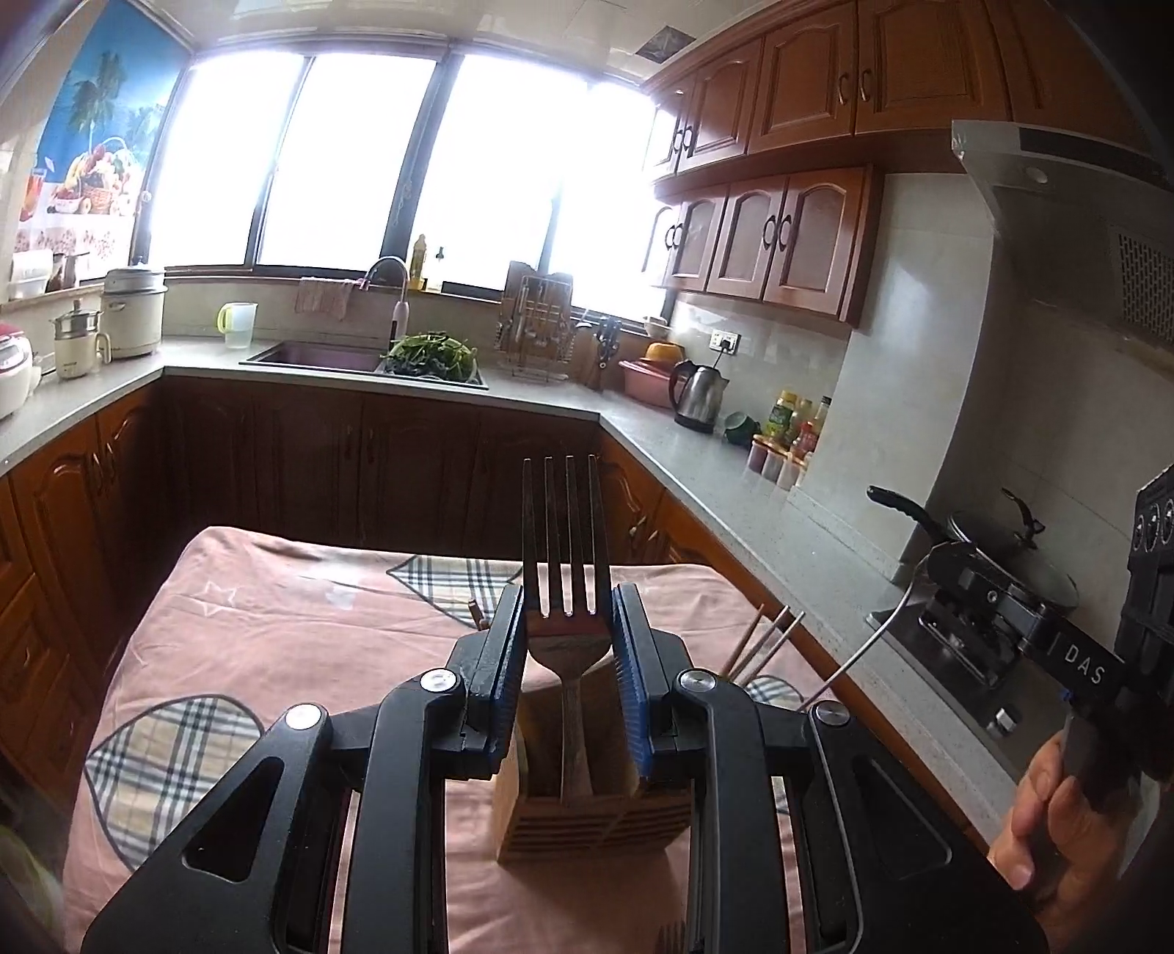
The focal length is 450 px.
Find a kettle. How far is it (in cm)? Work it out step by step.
Location: (703, 389)
Edges: (668, 386), (720, 403)
Size in the image = sqrt((720 - 668)**2 + (403 - 386)**2) = 55 px
True size ~ 19.5 cm
Depth = focal length * true size / size in the image = 450 * 19.5 / 55 = 159.5 cm
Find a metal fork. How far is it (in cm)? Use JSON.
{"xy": [569, 643], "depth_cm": 11.3}
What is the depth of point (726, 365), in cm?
167.3
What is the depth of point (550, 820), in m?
0.22
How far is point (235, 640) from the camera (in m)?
0.35
